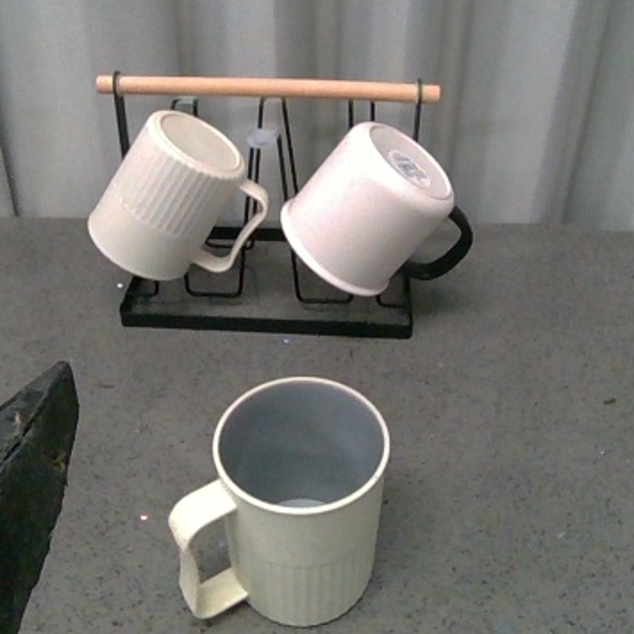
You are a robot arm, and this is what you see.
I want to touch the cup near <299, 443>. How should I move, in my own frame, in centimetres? left 0.8, down 23.1, forward 20.0
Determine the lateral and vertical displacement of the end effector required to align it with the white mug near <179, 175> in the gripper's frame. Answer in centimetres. left 8.6, down 13.7
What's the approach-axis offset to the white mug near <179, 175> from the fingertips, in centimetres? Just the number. 34.0
